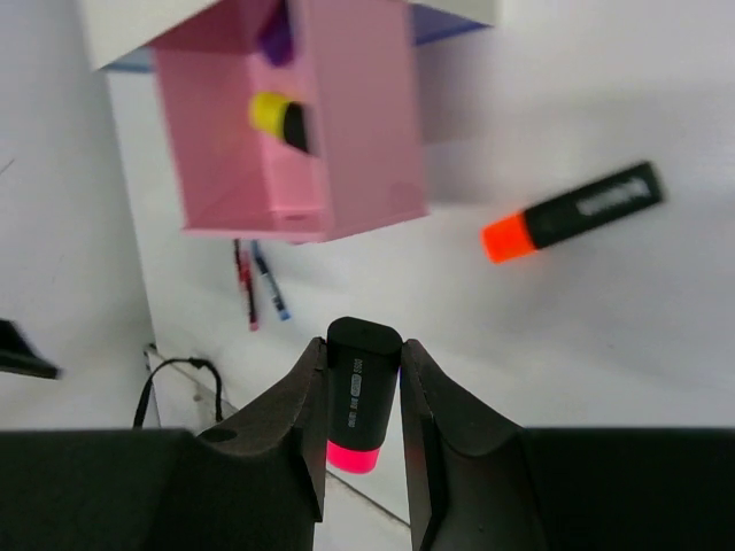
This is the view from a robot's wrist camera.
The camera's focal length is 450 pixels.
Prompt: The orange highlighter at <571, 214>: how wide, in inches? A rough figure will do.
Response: about 1 in

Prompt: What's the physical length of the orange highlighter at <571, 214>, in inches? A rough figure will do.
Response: about 4 in

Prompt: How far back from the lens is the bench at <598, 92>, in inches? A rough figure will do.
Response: about 10 in

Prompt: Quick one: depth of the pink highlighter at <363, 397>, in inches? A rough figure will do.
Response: about 6 in

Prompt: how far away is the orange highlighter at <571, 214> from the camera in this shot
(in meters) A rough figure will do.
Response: about 0.26 m

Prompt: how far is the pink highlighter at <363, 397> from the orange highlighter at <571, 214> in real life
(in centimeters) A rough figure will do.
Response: about 18 cm

